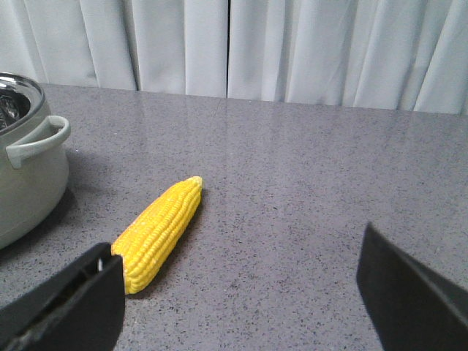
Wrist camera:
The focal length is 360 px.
Taking the corn as zero, is the gripper's sideways error toward the camera's right or left? -> Right
In the camera view, is neither 'the gripper is left of the corn' nor 'the corn is right of the gripper' false? -> No
